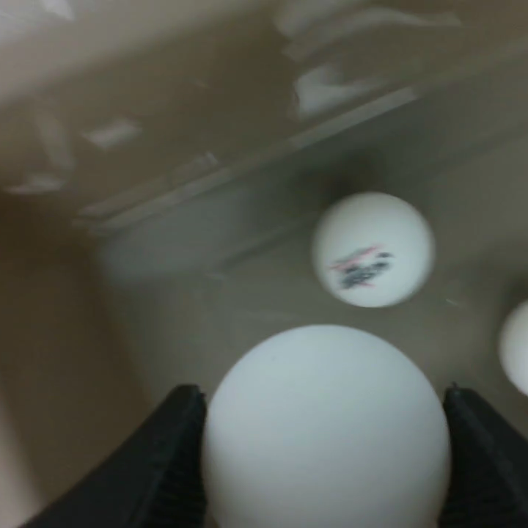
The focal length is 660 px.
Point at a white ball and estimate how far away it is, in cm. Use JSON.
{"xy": [327, 437], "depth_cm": 9.8}
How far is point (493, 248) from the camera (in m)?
0.257
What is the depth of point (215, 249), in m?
0.243
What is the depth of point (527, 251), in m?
0.260
